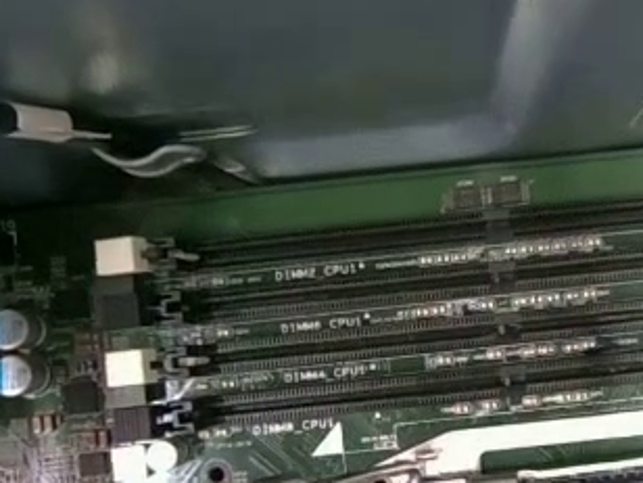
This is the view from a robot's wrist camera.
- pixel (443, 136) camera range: 6.3 inches
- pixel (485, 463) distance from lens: 6.2 inches
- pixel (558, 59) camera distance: 4.6 inches
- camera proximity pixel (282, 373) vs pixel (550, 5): pixel (550, 5)
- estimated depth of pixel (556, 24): 4.2 inches
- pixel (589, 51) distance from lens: 4.5 inches
